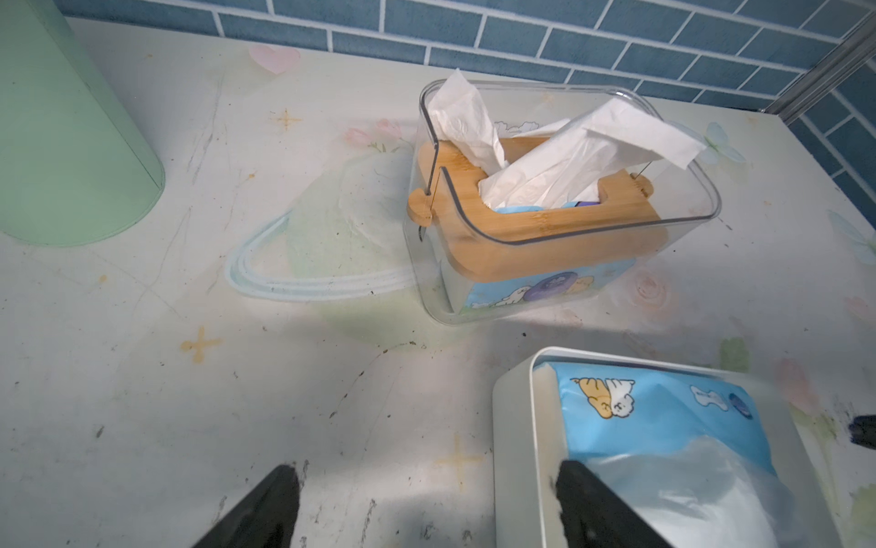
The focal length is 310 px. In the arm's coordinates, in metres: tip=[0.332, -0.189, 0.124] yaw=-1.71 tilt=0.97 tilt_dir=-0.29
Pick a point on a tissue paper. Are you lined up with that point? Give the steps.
Tissue paper: pixel (616, 138)
Spot straight below the gripper: (388, 467)
Error right in the picture ≈ 0.099 m
Error up in the picture ≈ 0.146 m
Picture right, in the arm's axes = (cos(yaw), sin(yaw)) = (cos(-1.71), sin(-1.71)) = (-0.139, -0.990)
Picture up, in the arm's axes = (-sin(yaw), cos(yaw)) = (0.990, -0.139)
Move = error right · picture right + error up · picture up = 0.099 · (-0.139, -0.990) + 0.146 · (0.990, -0.139) = (0.131, -0.118) m
Target = tip + move = (0.332, -0.189) + (0.131, -0.118) = (0.463, -0.307) m
Length of the move = √(0.131² + (-0.118)²) = 0.176 m
Lined up (within 0.02 m)? 0.176 ≥ 0.02, so no
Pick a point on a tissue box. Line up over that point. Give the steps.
Tissue box: pixel (494, 263)
Spot straight below the gripper: (388, 467)
Error right in the picture ≈ 0.043 m
Error up in the picture ≈ 0.094 m
Picture right, in the arm's axes = (cos(yaw), sin(yaw)) = (cos(-1.71), sin(-1.71)) = (-0.139, -0.990)
Picture up, in the arm's axes = (-sin(yaw), cos(yaw)) = (0.990, -0.139)
Move = error right · picture right + error up · picture up = 0.043 · (-0.139, -0.990) + 0.094 · (0.990, -0.139) = (0.087, -0.056) m
Target = tip + move = (0.332, -0.189) + (0.087, -0.056) = (0.419, -0.245) m
Length of the move = √(0.087² + (-0.056)²) = 0.103 m
Lined up already (within 0.02 m)? 0.103 ≥ 0.02, so no
